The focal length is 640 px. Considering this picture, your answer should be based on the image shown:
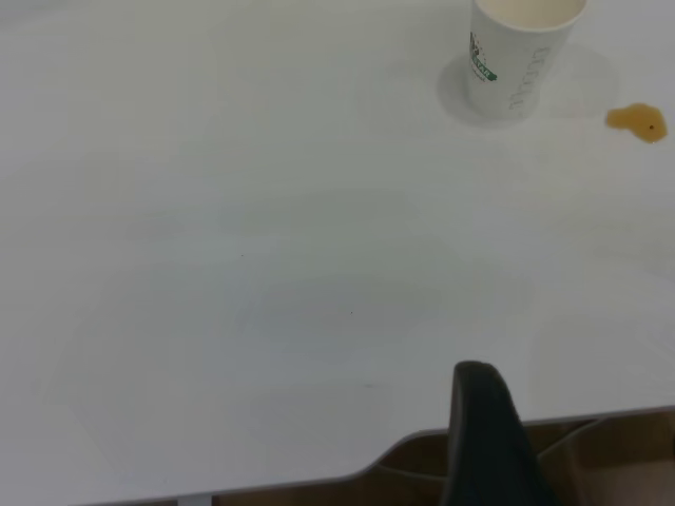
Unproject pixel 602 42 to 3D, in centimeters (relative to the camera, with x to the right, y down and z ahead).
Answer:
(24.9, -21.1, 63.0)

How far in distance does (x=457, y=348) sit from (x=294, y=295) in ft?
0.439

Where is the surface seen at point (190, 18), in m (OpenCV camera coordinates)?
(-0.154, -0.243, 0.651)

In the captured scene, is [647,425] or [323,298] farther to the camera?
[647,425]

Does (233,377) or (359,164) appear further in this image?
(359,164)

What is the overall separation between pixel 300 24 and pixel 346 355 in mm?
347

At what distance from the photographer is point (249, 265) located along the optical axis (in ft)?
1.734

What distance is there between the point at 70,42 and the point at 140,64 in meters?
0.078

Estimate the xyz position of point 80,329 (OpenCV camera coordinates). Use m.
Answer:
(-0.205, 0.053, 0.505)

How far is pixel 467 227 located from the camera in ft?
1.778

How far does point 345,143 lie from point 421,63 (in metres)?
0.118

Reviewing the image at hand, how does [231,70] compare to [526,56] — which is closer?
[526,56]

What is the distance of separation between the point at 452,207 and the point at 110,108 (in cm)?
32.7

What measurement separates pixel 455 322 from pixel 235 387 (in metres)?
0.175

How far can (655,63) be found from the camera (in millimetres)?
617

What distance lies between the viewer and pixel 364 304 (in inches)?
20.16

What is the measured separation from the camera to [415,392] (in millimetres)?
480

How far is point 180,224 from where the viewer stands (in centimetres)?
54.6

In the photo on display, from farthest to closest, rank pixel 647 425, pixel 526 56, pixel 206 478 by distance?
pixel 647 425 → pixel 526 56 → pixel 206 478

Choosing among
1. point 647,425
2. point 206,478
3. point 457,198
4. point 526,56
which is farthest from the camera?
point 647,425

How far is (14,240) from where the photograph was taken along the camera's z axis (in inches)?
21.28

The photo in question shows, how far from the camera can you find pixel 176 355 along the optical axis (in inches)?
19.47

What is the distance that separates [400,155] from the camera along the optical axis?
575 mm
